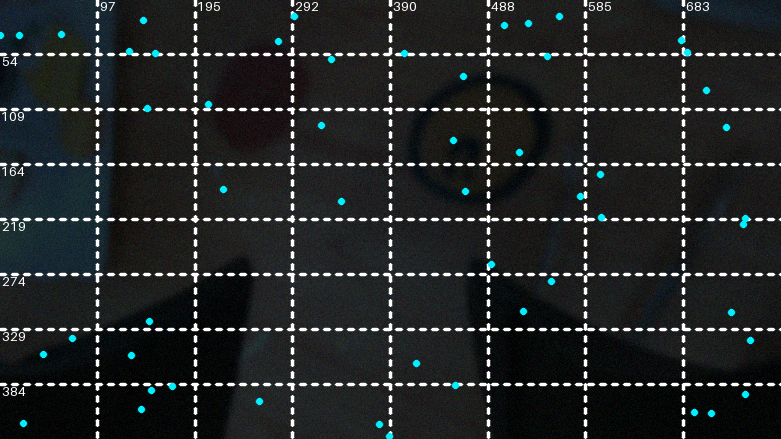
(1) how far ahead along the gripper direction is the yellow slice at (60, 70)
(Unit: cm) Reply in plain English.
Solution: In the gripper's forward direction, the gap from the tips to the yellow slice at (60, 70) measures 25.6 centimetres.
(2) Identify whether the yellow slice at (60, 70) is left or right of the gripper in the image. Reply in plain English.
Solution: Horizontally, the yellow slice at (60, 70) is offset from the gripper to the left.
